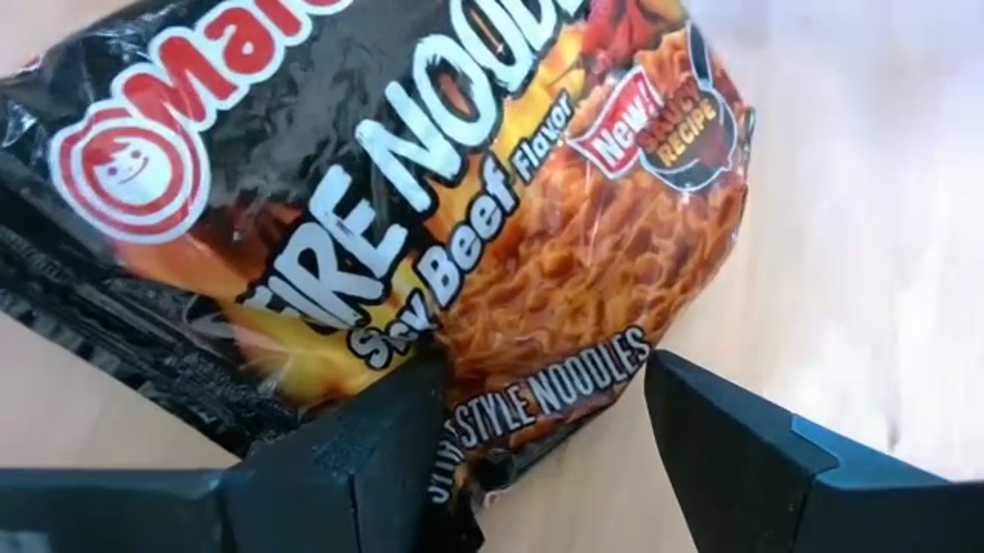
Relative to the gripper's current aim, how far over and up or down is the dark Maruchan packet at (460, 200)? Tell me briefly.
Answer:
Roughly 16 mm to the left and 39 mm up.
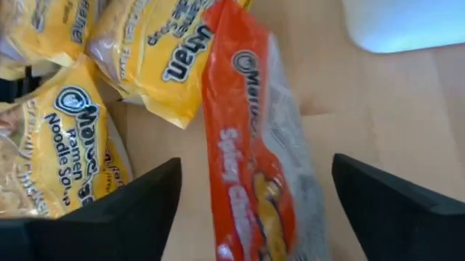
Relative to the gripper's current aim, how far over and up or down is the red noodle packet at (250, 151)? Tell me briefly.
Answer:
Roughly 4 mm to the left and 21 mm up.
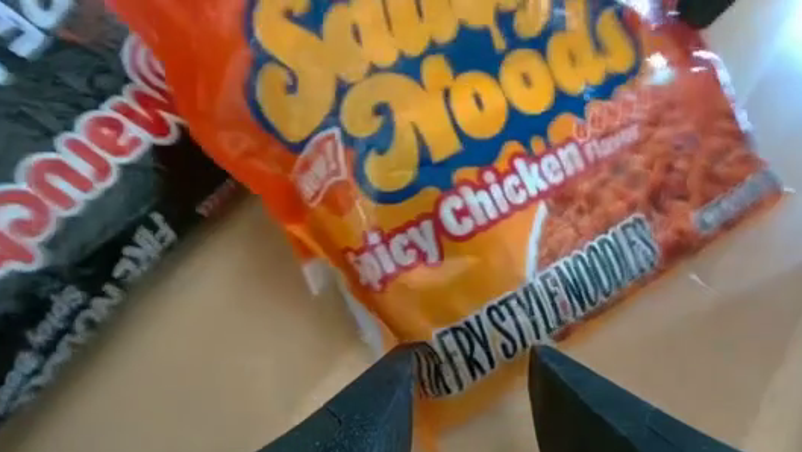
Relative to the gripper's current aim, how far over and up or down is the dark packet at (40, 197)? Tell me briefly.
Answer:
Roughly 93 mm to the left and 36 mm up.
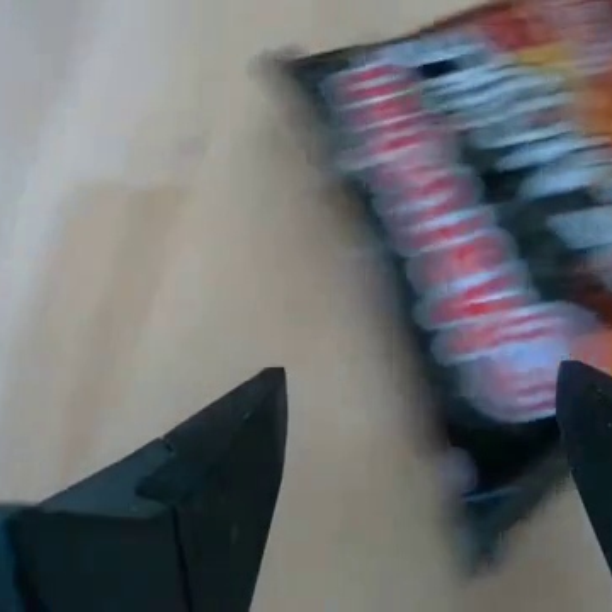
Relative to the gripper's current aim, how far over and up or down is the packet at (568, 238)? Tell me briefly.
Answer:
Roughly 40 mm to the right and 22 mm up.
